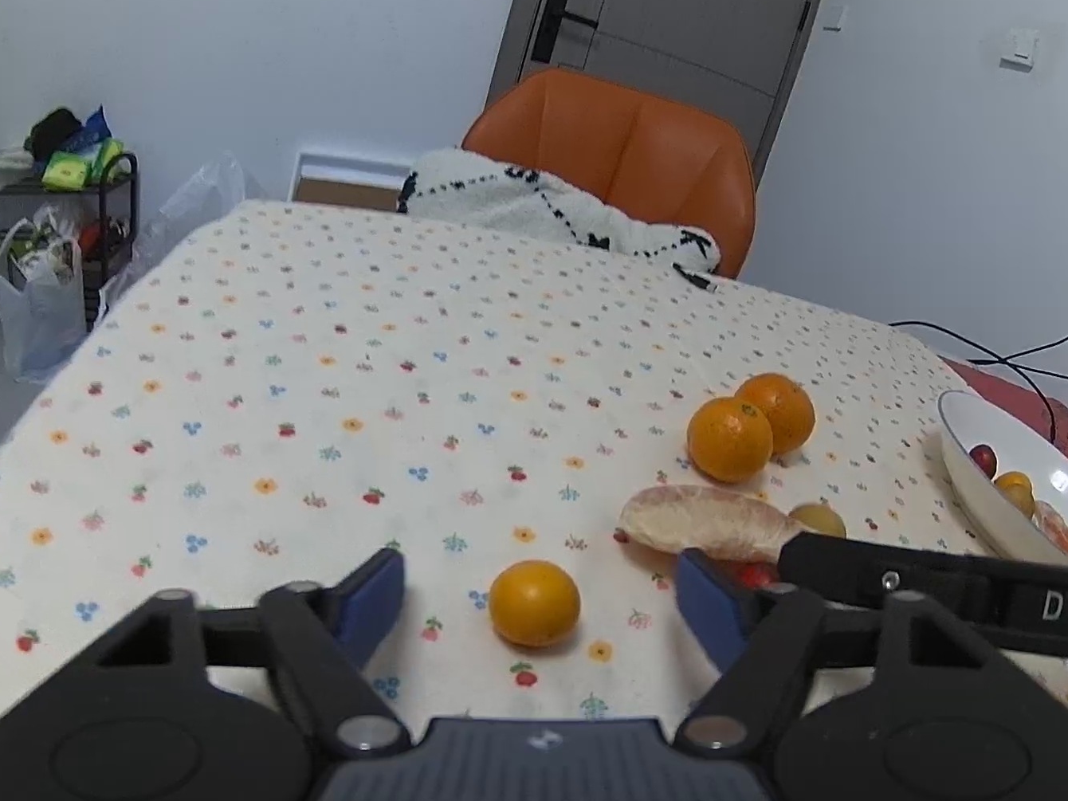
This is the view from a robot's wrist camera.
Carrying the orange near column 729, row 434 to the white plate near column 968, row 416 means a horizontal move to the right in the frame.
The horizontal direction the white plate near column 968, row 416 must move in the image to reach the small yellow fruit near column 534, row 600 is left.
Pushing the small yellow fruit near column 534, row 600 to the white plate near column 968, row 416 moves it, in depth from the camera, farther
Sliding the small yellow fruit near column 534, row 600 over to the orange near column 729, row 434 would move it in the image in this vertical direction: up.
